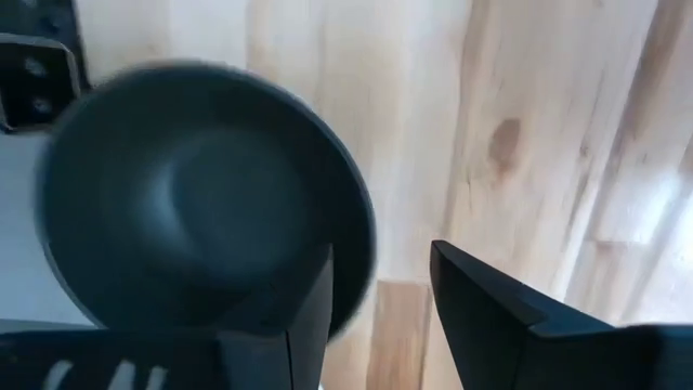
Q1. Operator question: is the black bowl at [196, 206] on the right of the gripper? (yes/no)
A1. no

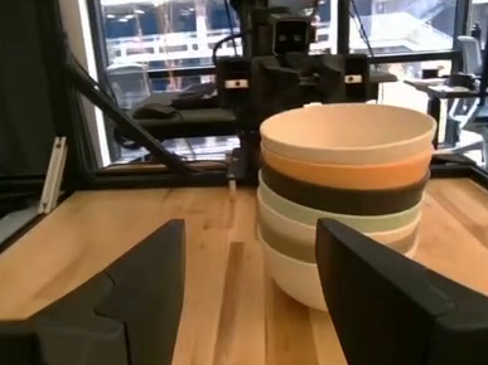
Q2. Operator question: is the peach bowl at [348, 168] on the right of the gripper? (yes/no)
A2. yes

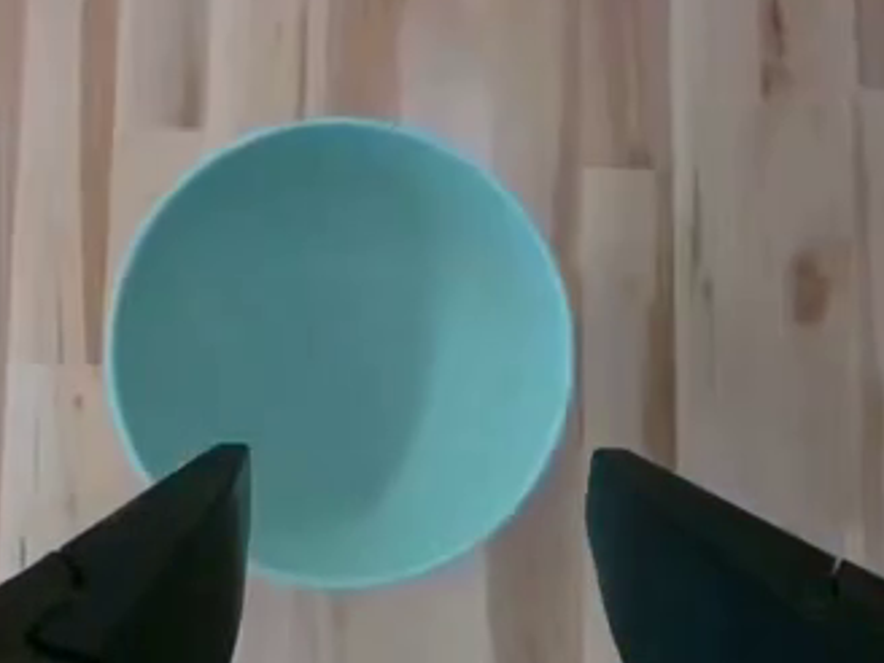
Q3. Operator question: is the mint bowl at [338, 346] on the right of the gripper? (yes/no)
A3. no

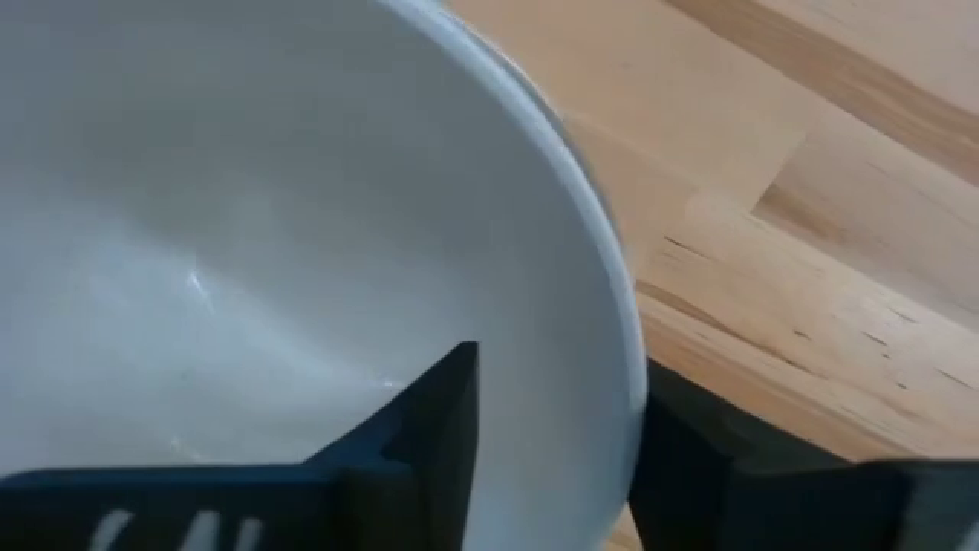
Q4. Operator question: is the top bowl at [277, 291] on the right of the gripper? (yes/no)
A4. no

